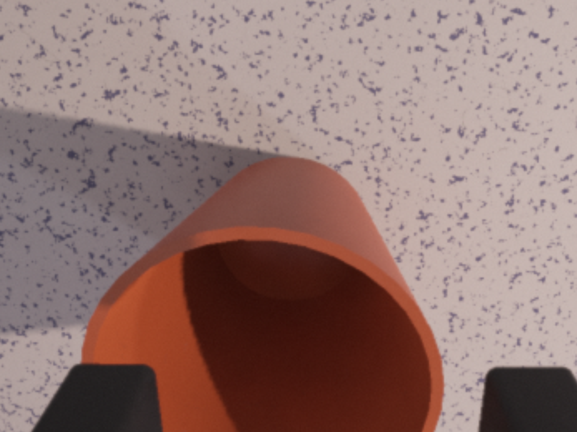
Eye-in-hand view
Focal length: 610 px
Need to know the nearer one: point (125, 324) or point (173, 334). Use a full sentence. Between point (173, 334) and point (125, 324), the nearer to the camera turns out to be point (125, 324).
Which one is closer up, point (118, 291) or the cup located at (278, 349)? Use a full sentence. In the comparison between point (118, 291) and the cup located at (278, 349), the closer to the camera is point (118, 291).
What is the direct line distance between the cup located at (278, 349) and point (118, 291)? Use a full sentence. The 3D distance between the cup located at (278, 349) and point (118, 291) comes to 92 millimetres.
